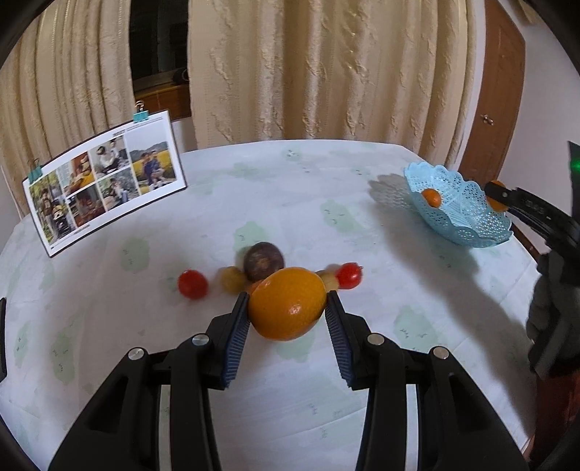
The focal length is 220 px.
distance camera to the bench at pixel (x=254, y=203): 32.2 centimetres
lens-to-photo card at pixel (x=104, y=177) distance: 25.5 centimetres
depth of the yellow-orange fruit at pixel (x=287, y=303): 10.2 centimetres
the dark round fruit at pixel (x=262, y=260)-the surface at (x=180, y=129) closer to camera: the dark round fruit at pixel (x=262, y=260)
